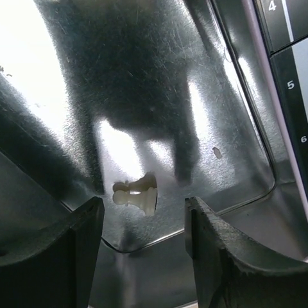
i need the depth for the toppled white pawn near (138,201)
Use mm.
157

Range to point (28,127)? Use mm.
128

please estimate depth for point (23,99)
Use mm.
119

